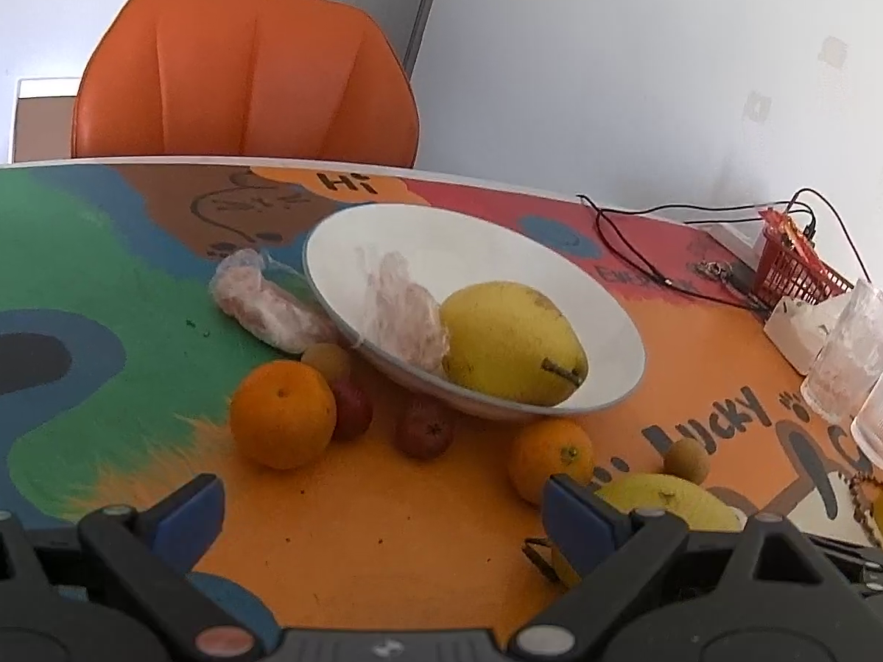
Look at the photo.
To bring the red basket near (791,270) to the middle of the view, should the viewport pan left or right?
Right
Of left or right, which half of the picture contains the part of the red basket near (791,270)?
Right
